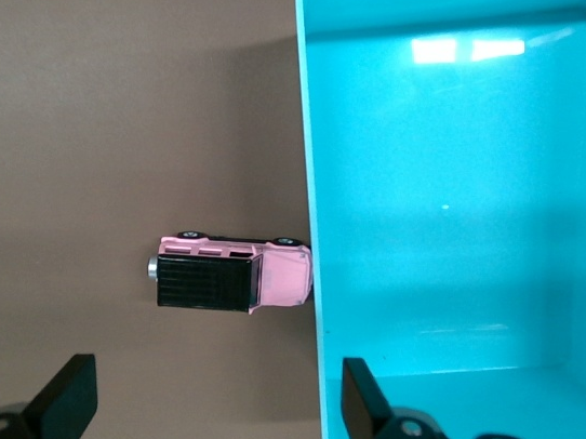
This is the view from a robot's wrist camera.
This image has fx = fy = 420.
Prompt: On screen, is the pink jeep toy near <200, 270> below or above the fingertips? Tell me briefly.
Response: In the photo, the pink jeep toy near <200, 270> is above the fingertips.

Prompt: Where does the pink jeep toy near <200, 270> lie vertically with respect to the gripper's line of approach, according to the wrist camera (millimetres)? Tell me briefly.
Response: Target offset 3 mm up.

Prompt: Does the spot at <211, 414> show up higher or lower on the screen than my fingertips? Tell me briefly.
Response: In the picture, the spot at <211, 414> appears lower than the fingertips.

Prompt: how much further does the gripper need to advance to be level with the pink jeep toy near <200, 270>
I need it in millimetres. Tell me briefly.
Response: Approx. 136 mm.

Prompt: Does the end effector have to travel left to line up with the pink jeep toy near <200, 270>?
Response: Yes

